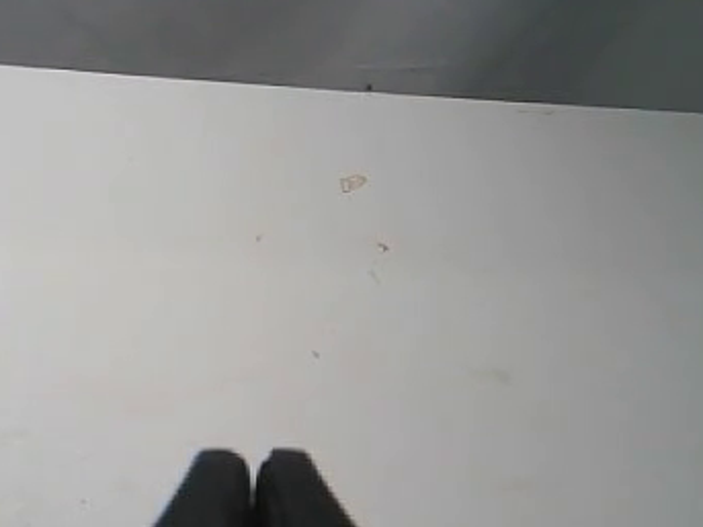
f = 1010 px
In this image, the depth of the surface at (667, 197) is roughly 61.0 cm.
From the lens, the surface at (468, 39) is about 98.8 cm away.
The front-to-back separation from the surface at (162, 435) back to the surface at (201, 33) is 55.9 cm.
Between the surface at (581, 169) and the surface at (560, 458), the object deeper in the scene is the surface at (581, 169).
